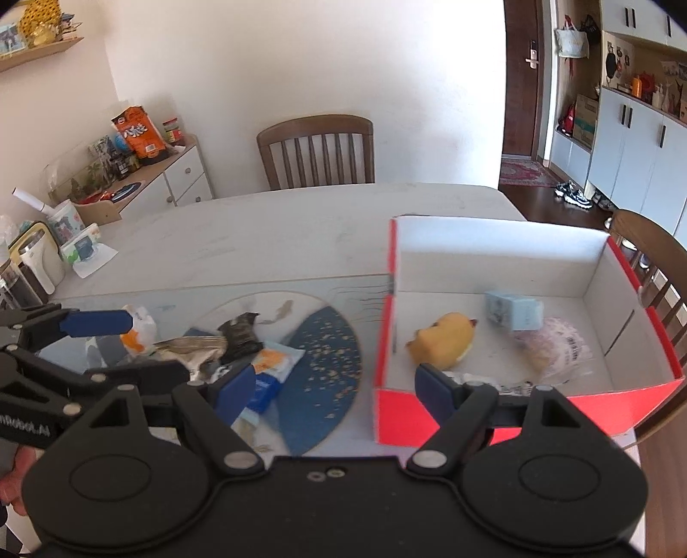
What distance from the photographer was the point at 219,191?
1350mm

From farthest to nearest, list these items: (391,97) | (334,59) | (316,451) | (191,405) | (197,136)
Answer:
(197,136) → (391,97) → (334,59) → (316,451) → (191,405)

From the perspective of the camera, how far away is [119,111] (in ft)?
3.354

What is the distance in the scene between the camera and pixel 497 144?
1.122 m

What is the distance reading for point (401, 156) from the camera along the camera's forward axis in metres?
1.212

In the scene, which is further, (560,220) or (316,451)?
(560,220)

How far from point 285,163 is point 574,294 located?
1156 millimetres

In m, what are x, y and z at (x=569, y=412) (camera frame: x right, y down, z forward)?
(0.062, 0.032, 0.065)

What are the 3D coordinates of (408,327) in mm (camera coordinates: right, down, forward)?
(84, 38, 364)

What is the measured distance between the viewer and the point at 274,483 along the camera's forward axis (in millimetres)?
50

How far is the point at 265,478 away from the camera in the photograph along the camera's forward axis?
51 millimetres

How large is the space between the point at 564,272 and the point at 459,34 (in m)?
1.065

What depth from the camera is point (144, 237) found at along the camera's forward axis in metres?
0.635

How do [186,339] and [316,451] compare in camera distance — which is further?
[186,339]

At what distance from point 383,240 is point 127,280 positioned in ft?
1.567

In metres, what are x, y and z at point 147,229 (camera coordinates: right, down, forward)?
(-0.449, -0.155, 0.659)

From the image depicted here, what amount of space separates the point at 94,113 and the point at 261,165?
2.652ft

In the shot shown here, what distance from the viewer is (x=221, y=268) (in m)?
0.500

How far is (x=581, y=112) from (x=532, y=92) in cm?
62.2

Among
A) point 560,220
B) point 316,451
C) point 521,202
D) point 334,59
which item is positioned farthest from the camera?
point 521,202

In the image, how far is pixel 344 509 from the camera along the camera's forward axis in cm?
4.4

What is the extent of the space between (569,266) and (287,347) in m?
0.364

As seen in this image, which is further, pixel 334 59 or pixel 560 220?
pixel 560 220
